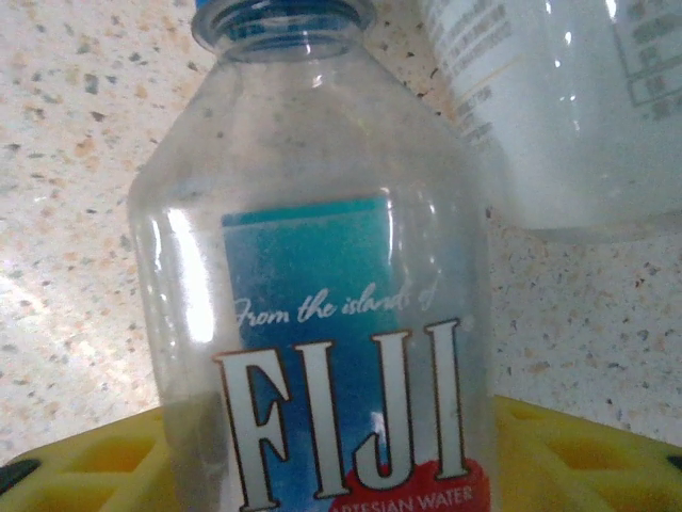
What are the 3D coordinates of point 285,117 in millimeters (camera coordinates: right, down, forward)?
(-9, -22, 65)

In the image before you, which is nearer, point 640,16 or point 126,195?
point 640,16

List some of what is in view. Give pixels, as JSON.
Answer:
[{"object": "blue-capped water bottle", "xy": [320, 320]}]

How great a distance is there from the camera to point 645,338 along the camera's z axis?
12.4 centimetres

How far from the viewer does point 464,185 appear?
2.59 inches

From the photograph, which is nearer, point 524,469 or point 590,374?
point 524,469

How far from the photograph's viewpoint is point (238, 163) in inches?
2.42

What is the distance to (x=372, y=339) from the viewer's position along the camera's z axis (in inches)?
2.39

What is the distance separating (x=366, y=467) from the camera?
62 millimetres

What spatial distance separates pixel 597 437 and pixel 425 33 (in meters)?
0.097

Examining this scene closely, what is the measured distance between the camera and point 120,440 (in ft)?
0.233

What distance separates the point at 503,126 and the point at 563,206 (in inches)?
0.58

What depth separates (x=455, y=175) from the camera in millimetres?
65

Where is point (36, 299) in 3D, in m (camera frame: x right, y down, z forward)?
(-0.081, 0.010, 0.109)

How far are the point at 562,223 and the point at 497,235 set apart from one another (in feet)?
0.173

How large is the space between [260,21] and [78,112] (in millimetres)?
62

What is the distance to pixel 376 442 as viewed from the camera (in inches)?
2.43
